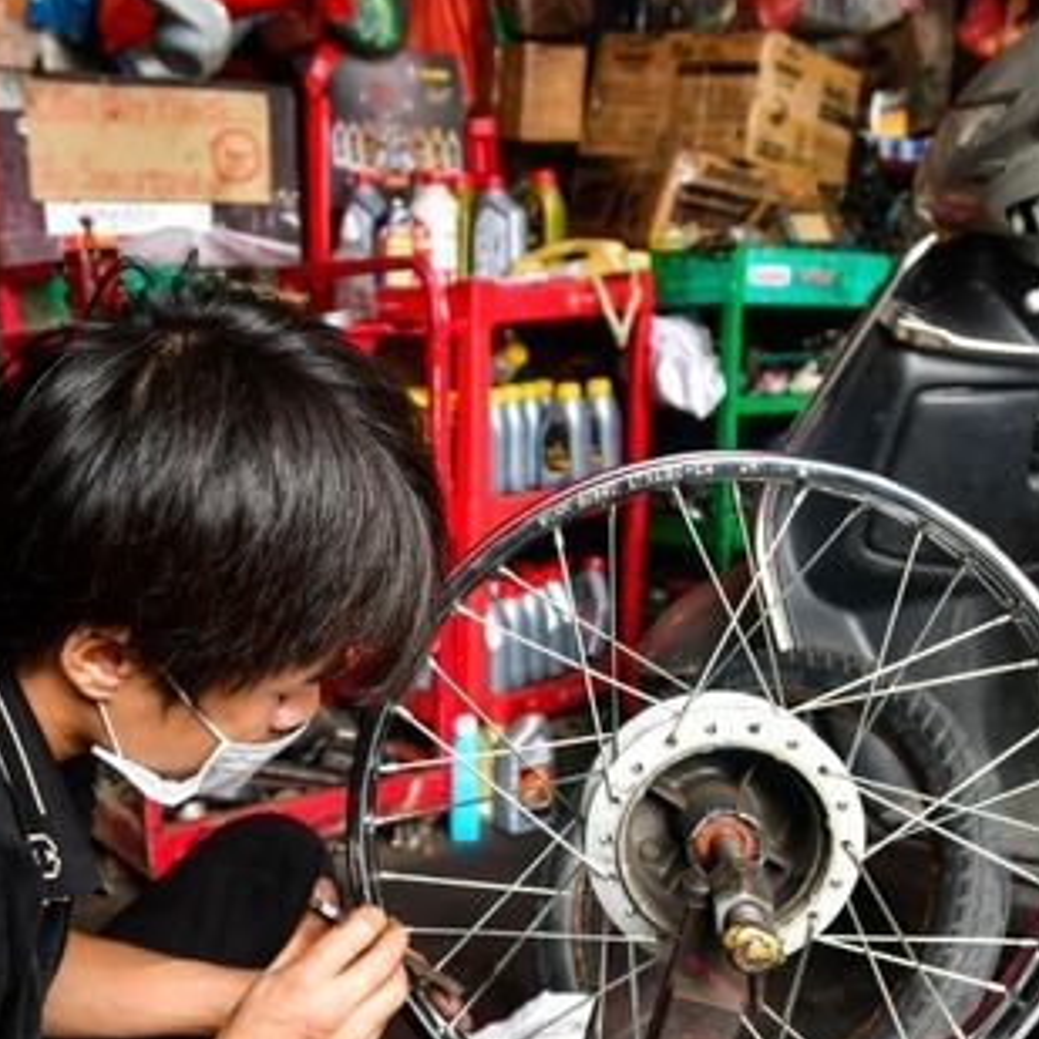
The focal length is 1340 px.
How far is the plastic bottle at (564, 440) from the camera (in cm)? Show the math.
Endpoints: (566, 381), (566, 483)
Actual size ~ 25.0 cm
Apparent size = 483 - 381 = 102 px
Distance = focal length * actual size / apparent size = 1340 * 25.0 / 102 = 328.4 cm
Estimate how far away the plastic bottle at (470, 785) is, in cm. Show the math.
Endpoints: (471, 713), (466, 843)
Actual size ~ 30.0 cm
Apparent size = sqrt((471 - 466)**2 + (843 - 713)**2) = 130 px
Distance = focal length * actual size / apparent size = 1340 * 30.0 / 130 = 309.2 cm
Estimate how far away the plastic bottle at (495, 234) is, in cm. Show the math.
Endpoints: (498, 178), (491, 279)
Actual size ~ 27.8 cm
Apparent size = sqrt((498 - 491)**2 + (279 - 178)**2) = 101 px
Distance = focal length * actual size / apparent size = 1340 * 27.8 / 101 = 368.8 cm
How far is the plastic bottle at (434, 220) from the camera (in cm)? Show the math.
Endpoints: (426, 176), (456, 275)
Actual size ~ 27.0 cm
Apparent size = sqrt((456 - 426)**2 + (275 - 176)**2) = 103 px
Distance = focal length * actual size / apparent size = 1340 * 27.0 / 103 = 351.3 cm
